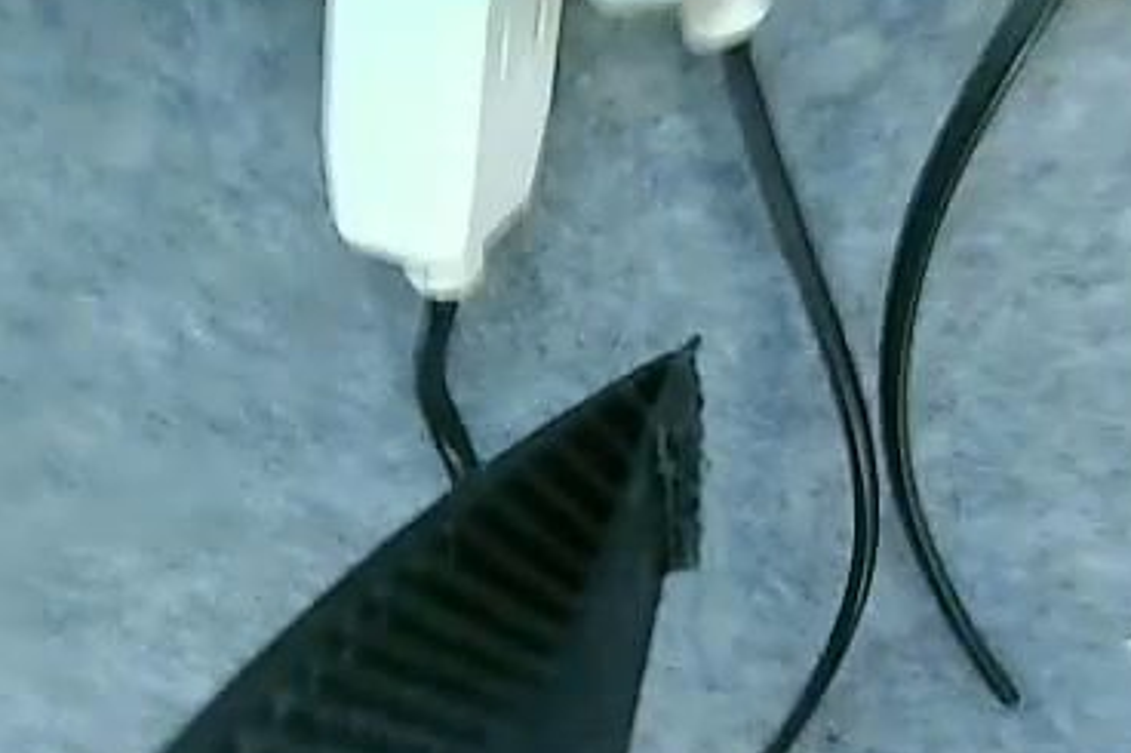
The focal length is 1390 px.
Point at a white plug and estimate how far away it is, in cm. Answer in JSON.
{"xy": [444, 26], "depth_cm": 16.8}
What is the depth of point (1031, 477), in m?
0.212
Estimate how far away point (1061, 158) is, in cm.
19.6
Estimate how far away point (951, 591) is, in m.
0.218
